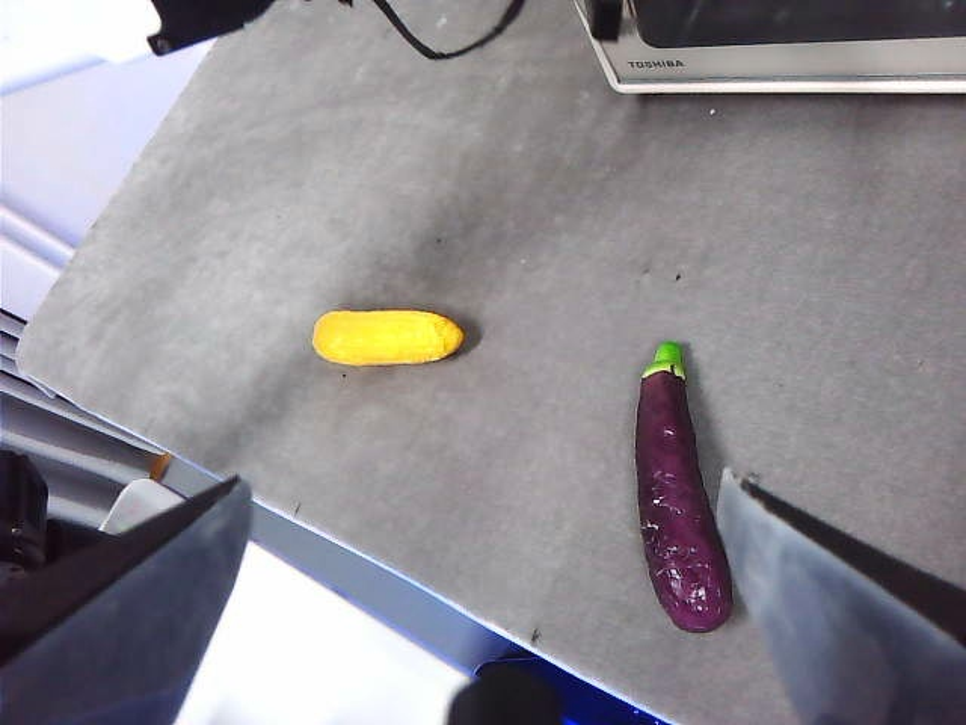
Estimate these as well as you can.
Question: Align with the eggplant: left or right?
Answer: Right.

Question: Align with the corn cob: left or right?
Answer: Left.

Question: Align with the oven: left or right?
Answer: Right.

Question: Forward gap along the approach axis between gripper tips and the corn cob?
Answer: Approximately 14.5 in.

